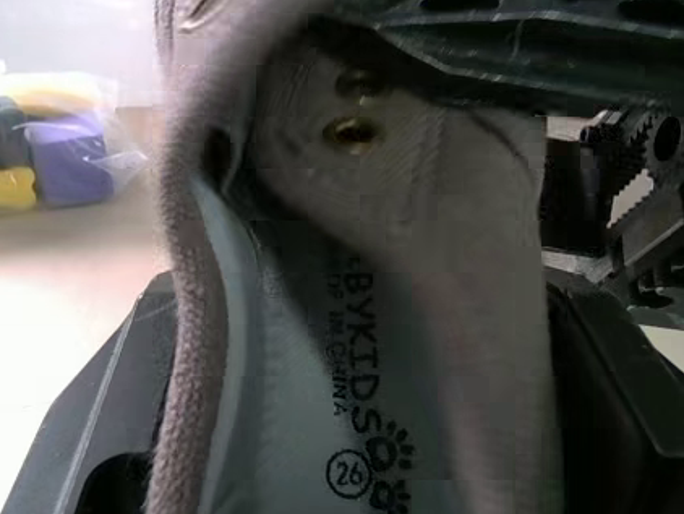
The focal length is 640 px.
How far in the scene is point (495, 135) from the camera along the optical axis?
0.224 ft

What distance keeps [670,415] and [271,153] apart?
0.160 ft

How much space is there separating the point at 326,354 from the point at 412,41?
38 mm

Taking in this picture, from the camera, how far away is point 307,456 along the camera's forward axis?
76mm

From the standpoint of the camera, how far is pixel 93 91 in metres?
0.39

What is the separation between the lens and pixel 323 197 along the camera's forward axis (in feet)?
0.24

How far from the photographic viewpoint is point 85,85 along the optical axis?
388 mm

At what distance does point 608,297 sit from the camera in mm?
82

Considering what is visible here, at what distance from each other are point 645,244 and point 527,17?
49 millimetres

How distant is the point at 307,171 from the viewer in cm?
7.1

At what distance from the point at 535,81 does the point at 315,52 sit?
0.074 ft

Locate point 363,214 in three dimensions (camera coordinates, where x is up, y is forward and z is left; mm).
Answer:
(5, 72, -2)

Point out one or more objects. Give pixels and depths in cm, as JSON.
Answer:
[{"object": "shoe", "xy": [357, 346], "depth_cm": 7.9}]

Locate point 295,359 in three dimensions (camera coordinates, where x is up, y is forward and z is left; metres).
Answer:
(-0.012, 0.078, 0.006)

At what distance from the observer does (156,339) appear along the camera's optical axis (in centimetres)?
7.5
